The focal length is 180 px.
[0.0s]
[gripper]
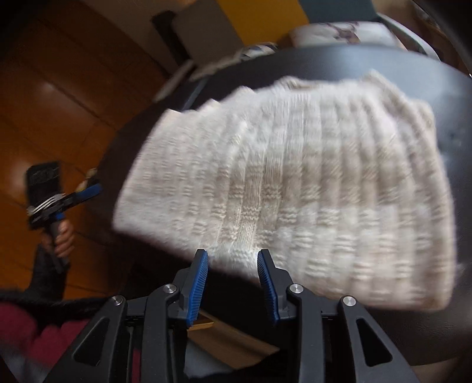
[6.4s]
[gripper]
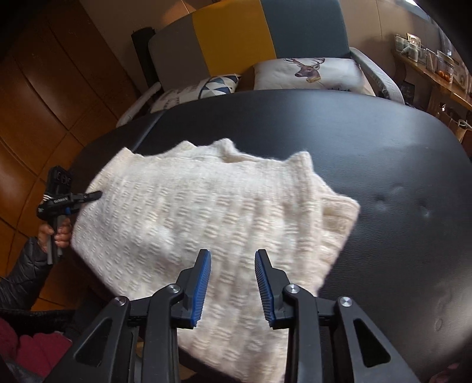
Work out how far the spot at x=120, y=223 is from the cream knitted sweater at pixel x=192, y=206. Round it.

Around 5 in, point to point.

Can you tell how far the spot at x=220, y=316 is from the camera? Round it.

It's roughly 6 in from the lens.

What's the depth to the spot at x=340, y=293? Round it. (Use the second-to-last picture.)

Roughly 4 in from the viewpoint.

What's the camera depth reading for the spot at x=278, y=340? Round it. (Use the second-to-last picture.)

5 in from the camera.

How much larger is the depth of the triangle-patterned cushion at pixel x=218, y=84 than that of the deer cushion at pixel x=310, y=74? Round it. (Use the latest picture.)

The gap is 9 in.

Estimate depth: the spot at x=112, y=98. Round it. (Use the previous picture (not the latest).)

It's about 38 in away.

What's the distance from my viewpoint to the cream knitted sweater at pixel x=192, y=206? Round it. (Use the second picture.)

8 in from the camera.

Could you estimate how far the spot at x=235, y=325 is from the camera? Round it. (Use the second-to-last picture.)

It's 6 in away.

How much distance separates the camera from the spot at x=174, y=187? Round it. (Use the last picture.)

Somewhere near 9 in.

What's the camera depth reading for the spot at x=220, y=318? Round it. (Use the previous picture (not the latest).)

Estimated at 7 in.

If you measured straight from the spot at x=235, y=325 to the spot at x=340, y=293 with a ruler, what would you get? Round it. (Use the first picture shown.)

Roughly 5 in.

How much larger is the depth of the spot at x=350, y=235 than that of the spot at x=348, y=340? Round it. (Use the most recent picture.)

That's about 5 in.

